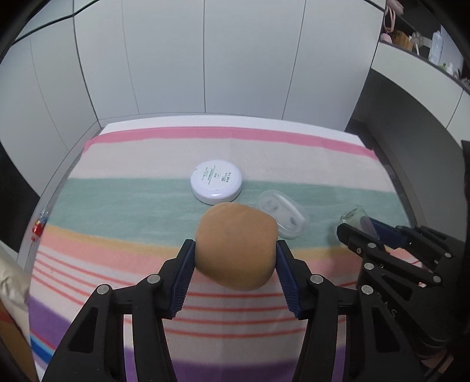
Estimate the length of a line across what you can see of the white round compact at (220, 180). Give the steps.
Physical span ≈ 5.6 cm
Opposite edges: (191, 187), (241, 176)
Span in the image = √((241 − 191)² + (187 − 176)²) = 51 px
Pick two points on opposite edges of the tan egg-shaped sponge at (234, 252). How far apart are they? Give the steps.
Physical span ≈ 6.2 cm
Opposite edges: (231, 289), (239, 203)
Span in the image = √((239 − 231)² + (289 − 203)²) = 86 px
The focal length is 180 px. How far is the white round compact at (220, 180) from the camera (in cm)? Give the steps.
Distance from the camera = focal length × physical span / span in the image = 180 × 5.6 / 51 = 19.8 cm
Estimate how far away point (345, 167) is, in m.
0.25
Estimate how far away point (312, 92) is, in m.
0.82
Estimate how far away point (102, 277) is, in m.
0.13
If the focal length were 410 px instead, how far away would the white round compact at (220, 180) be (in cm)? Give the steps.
Distance from the camera = focal length × physical span / span in the image = 410 × 5.6 / 51 = 45.0 cm
